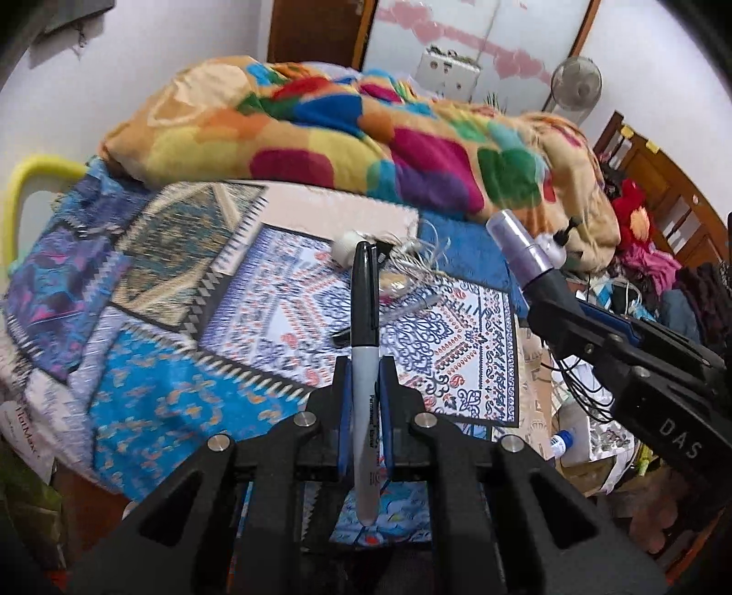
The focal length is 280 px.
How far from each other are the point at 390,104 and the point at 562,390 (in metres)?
0.61

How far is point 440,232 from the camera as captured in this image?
1.245ft

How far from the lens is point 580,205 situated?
1.671 ft

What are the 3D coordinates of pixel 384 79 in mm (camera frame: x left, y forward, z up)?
(-60, 730, 717)

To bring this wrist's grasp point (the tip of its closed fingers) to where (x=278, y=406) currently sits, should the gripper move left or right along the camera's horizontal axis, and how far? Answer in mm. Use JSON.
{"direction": "left", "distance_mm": 75}

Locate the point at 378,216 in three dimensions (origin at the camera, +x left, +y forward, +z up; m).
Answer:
(-0.016, 0.372, 0.108)

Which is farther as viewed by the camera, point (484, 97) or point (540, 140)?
point (484, 97)

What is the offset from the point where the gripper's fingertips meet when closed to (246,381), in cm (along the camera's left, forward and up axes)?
(10.6, 9.4, -4.1)

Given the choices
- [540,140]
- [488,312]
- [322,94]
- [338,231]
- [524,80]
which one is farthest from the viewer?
[524,80]

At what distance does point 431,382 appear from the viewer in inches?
10.13

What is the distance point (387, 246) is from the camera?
1.080 ft

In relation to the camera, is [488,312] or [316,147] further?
[316,147]

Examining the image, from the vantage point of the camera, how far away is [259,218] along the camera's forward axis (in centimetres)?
33.5

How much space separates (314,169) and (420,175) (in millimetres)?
170

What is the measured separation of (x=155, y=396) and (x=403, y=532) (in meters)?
0.29

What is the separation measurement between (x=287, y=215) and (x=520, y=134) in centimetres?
56.7

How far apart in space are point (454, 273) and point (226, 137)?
41.9 cm

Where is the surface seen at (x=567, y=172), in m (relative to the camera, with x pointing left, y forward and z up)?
(-0.484, 0.498, 0.296)

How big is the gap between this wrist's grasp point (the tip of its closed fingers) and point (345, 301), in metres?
0.16

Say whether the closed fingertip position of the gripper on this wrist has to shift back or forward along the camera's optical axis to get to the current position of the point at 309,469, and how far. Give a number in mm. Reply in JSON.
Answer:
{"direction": "back", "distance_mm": 65}

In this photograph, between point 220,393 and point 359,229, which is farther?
point 359,229

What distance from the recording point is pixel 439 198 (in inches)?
16.68

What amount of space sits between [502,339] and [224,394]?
0.30 m

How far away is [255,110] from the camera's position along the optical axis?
432 millimetres

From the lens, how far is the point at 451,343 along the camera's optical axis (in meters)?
0.28

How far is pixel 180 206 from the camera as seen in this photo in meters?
0.33

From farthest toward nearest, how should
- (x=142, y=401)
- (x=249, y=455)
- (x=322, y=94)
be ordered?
(x=322, y=94) → (x=142, y=401) → (x=249, y=455)
